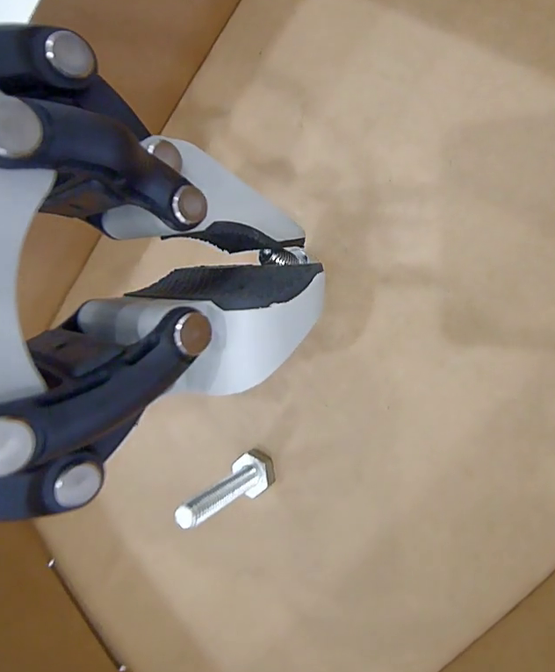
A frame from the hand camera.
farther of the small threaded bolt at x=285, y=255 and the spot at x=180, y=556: the spot at x=180, y=556
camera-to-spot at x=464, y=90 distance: 12.1 cm
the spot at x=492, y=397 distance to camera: 12.1 cm
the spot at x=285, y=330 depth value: 10.7 cm
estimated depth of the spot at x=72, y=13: 11.7 cm
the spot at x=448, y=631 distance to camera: 12.8 cm
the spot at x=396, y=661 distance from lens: 13.5 cm
